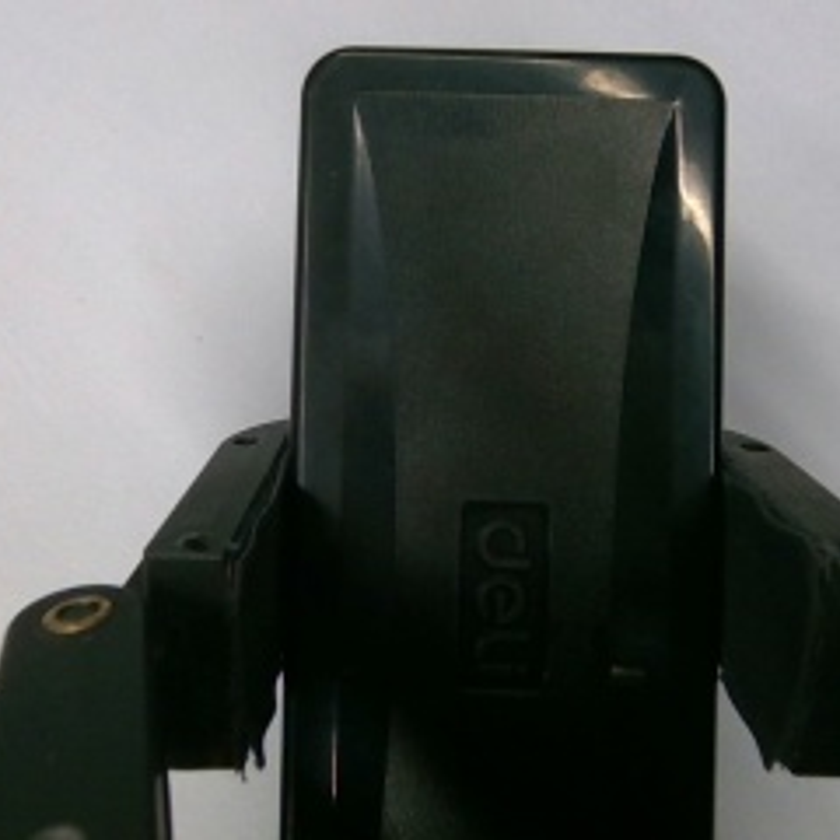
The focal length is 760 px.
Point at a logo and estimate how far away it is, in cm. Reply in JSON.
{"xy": [502, 530], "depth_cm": 7.6}
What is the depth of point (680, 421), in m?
0.078
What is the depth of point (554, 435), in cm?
7.8
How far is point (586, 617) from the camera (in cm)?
7.4
